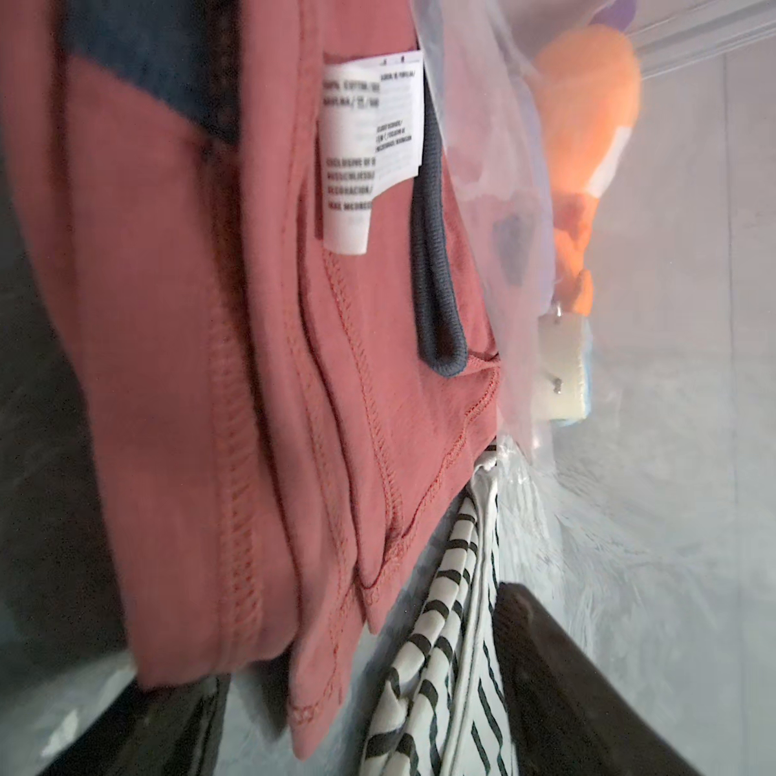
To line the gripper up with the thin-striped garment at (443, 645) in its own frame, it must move 3.0 inches down.
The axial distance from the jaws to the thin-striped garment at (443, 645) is 1.8 inches.
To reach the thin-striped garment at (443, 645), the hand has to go right.
